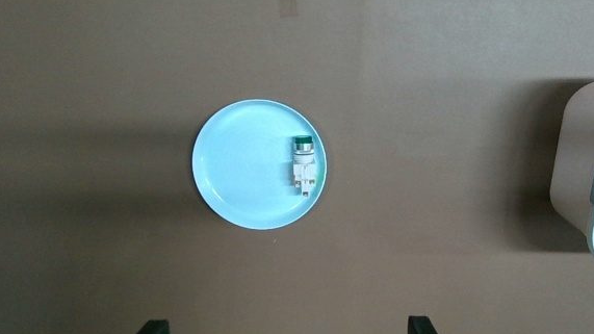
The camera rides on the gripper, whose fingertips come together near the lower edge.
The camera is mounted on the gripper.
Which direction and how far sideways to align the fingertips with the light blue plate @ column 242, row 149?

Left 3.7 inches.

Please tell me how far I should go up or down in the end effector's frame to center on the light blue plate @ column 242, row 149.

Up 2.5 inches.

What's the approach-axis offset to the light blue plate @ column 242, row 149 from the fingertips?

About 16.0 inches.

